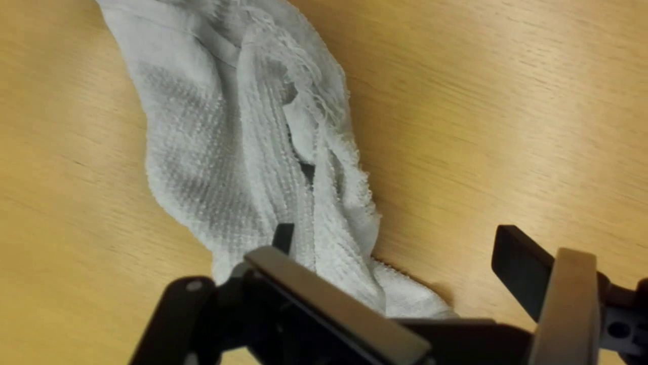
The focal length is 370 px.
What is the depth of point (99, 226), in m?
0.317
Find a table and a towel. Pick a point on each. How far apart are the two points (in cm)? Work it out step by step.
Table: at (495, 122), depth ≈ 24.5 cm
Towel: at (198, 151), depth ≈ 24.1 cm
Offset across the image ≈ 19.6 cm
Depth offset = 24.5 − 24.1 = 0.4 cm
Total distance = √(offset across the image² + depth offset²) = √(19.6² + 0.4²) = 19.6 cm
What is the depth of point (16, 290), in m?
0.347
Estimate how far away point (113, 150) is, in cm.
29.8
